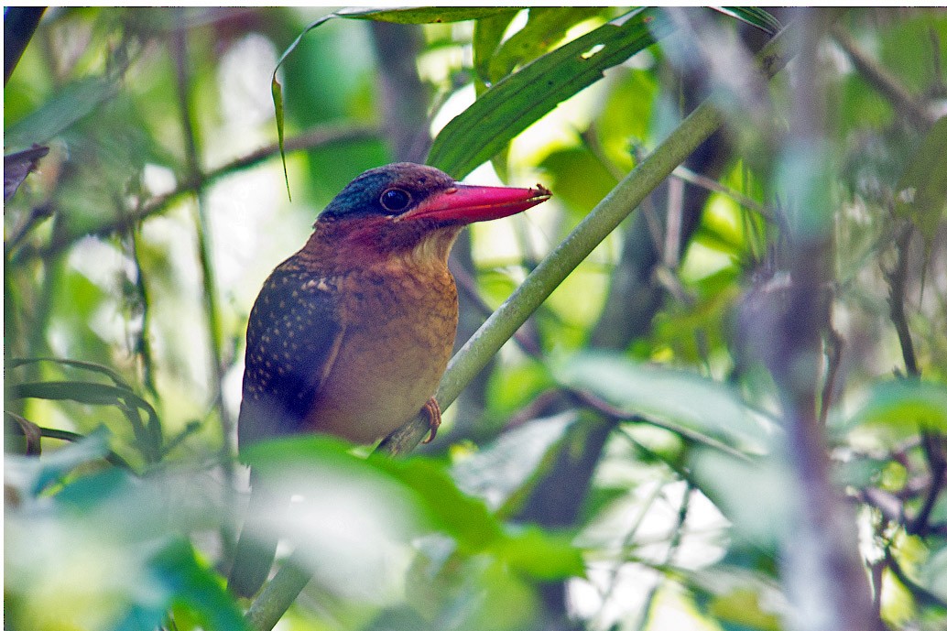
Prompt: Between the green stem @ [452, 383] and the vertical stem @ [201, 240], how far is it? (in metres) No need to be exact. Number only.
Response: 0.28

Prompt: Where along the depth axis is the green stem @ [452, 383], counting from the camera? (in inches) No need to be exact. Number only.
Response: 23

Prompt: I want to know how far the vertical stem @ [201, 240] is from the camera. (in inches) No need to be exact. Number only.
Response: 32

